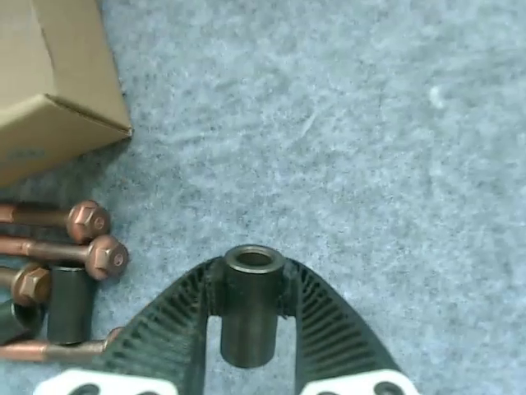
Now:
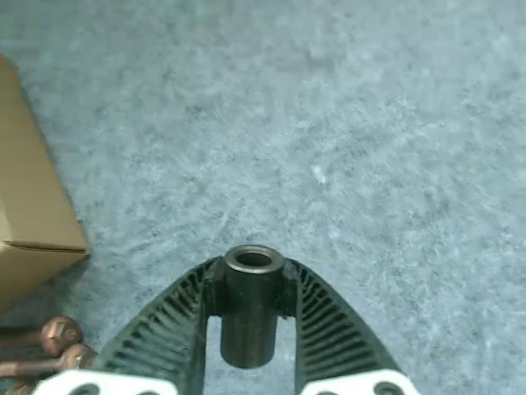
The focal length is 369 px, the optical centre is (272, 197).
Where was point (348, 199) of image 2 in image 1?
[463, 134]
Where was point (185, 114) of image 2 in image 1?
out of view
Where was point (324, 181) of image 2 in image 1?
[440, 106]
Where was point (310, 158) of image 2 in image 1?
[428, 75]
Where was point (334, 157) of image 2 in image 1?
[459, 80]
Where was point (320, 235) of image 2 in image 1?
[418, 168]
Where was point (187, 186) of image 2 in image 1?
[266, 78]
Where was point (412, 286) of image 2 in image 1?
[512, 248]
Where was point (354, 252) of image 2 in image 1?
[453, 196]
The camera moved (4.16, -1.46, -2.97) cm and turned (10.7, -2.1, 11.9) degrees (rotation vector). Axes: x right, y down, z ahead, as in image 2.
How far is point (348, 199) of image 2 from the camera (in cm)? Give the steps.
Same point in image 1: (463, 134)
Lens distortion: small
Without the rotation = (463, 134) rotated by (-10.7, 2.1, -11.9) degrees = (465, 163)
Shift in x = 465 - 348 = 117 px
Pixels from centre = 465 - 272 = 193 px
Depth = (focal length · move right - pixels from centre · move ahead) / shift = (369 · 4.16 - 193 · (-2.97)) / 117 = (1535.04 - (-573.21)) / 117 = 2108.25 / 117 = 18.0 cm
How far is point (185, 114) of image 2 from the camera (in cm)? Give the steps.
Same point in image 1: out of view, so can't triangulate
Depth by eye ≈ 21.0 cm
